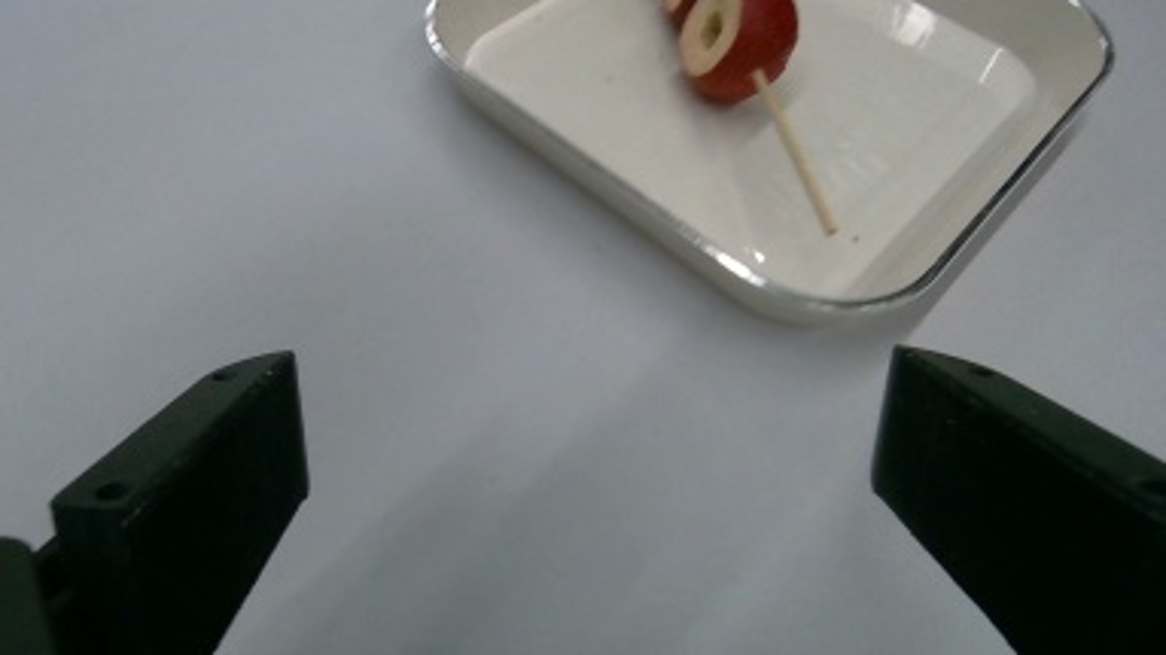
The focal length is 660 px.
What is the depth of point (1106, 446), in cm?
6.6
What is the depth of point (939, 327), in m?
0.16
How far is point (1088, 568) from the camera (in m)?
0.06
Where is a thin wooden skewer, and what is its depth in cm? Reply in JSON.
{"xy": [759, 77], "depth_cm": 17.4}
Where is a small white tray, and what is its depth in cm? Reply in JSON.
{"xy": [945, 74], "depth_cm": 19.8}
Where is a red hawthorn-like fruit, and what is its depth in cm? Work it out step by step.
Position in the image: (738, 38)
Endpoints: (680, 39), (796, 39)
Span in the image = 796 - 680 = 116 px
True span ≈ 3.0 cm
Depth = focal length * true span / span in the image = 660 * 3.0 / 116 = 17.1 cm
